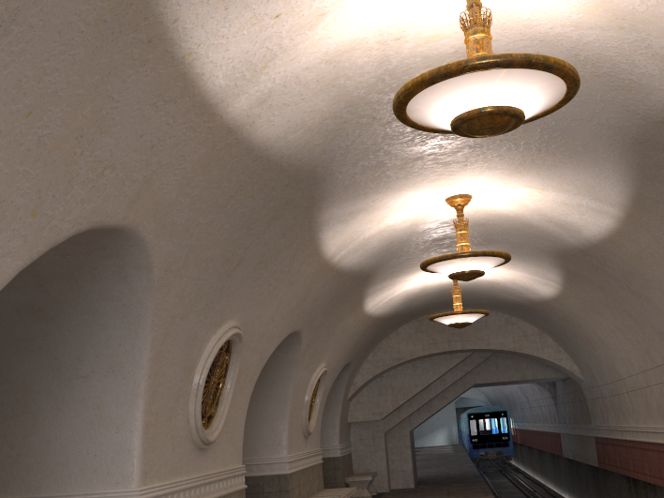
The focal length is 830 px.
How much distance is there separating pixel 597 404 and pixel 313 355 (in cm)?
775

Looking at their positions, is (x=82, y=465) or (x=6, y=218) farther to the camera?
(x=82, y=465)

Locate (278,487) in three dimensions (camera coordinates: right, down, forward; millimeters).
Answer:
(-781, 3450, 11957)

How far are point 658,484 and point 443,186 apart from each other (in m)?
7.38

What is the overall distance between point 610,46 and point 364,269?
20.4 feet

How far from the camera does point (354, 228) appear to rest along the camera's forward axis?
9.20 meters

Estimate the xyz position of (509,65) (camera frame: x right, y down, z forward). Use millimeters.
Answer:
(870, -899, 4094)

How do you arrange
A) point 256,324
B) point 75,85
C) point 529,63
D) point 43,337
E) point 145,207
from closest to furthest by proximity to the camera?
point 75,85 < point 529,63 < point 145,207 < point 43,337 < point 256,324

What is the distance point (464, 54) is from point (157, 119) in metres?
2.29

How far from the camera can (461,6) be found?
16.7ft

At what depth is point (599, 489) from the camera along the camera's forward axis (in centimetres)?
1908

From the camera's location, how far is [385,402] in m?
19.3

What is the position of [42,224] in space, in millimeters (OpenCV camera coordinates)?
(-1464, -123, 4216)

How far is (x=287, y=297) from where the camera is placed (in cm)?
942

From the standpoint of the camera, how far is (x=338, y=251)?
31.7ft

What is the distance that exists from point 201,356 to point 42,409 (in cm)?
152

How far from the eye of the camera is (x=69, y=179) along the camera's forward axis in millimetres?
4246

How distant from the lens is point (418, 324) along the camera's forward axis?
18697 millimetres

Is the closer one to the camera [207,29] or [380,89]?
[207,29]

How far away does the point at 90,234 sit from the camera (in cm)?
519

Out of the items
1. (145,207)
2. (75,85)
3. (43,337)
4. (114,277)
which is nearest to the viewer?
(75,85)

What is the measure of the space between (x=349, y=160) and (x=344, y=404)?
1197 cm

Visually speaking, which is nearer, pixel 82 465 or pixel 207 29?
pixel 207 29
